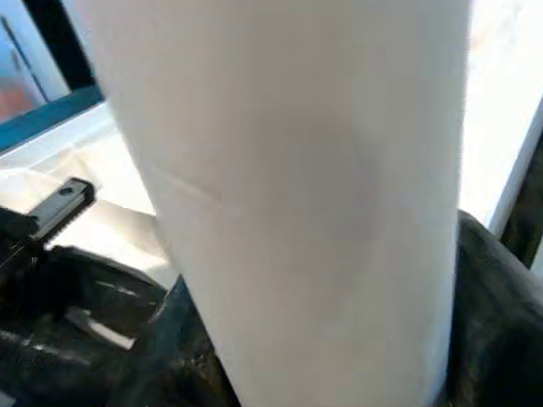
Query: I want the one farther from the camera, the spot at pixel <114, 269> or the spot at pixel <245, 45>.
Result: The spot at pixel <114, 269>.
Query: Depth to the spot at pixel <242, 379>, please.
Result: ~2.4 in.
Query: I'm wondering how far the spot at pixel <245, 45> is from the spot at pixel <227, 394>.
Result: ~1.9 in.
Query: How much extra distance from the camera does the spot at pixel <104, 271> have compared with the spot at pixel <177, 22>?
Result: ~3.9 in.
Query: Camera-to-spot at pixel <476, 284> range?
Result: ~2.4 in.
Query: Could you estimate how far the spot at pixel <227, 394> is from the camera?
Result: ~2.4 in.
